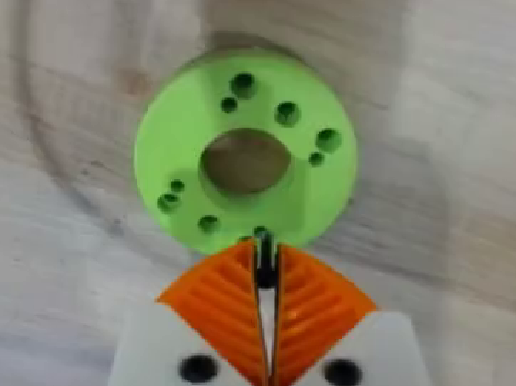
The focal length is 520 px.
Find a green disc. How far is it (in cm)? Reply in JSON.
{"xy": [180, 143], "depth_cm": 20.0}
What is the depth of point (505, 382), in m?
0.306
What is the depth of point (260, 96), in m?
0.190
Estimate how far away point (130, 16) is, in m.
0.194
